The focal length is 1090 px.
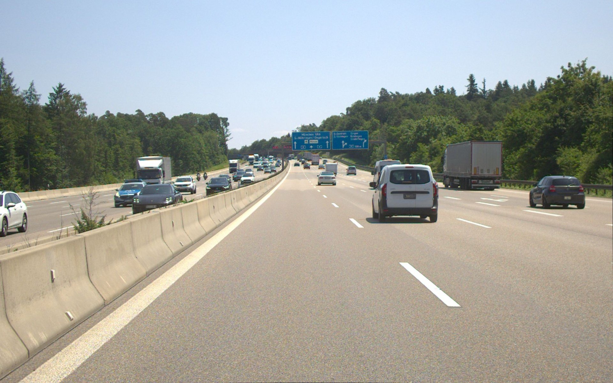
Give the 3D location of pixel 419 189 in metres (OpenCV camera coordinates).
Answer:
(3.37, 0.06, 32.08)

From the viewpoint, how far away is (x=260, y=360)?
29.3ft

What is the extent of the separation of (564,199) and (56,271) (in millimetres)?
37139

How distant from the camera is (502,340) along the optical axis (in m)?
10.1

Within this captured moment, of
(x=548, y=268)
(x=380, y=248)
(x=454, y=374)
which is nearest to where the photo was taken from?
(x=454, y=374)

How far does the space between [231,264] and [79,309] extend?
725 cm

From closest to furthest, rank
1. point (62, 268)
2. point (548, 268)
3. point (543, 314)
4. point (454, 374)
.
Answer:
point (454, 374), point (62, 268), point (543, 314), point (548, 268)

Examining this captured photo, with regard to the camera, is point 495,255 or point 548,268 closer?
point 548,268

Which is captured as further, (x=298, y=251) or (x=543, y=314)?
(x=298, y=251)

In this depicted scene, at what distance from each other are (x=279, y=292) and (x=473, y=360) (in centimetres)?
522

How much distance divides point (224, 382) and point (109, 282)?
4.95 metres

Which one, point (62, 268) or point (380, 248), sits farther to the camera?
point (380, 248)

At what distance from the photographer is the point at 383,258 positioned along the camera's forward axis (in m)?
19.3

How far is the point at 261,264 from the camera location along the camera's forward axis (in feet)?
59.4

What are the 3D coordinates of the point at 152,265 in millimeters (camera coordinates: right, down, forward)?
(-2200, 1124, 15850)

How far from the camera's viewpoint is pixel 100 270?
12.5 m

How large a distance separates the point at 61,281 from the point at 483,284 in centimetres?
670

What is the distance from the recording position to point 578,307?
12.5m

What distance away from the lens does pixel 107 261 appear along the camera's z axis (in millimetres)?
13143

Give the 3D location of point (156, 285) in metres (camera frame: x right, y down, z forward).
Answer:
(-1.98, 1.30, 14.64)

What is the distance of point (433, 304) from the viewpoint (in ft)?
41.8

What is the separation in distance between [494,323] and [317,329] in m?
1.89

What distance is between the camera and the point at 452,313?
1195 centimetres
